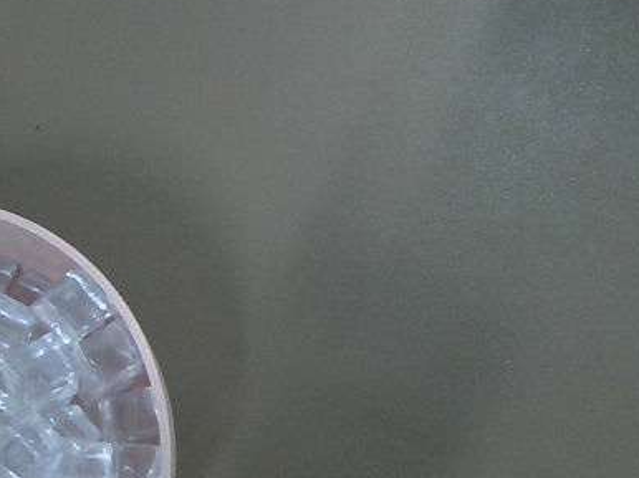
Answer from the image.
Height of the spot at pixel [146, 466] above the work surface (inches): 2.1
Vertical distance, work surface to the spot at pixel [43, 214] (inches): 0.0
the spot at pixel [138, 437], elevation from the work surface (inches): 2.1
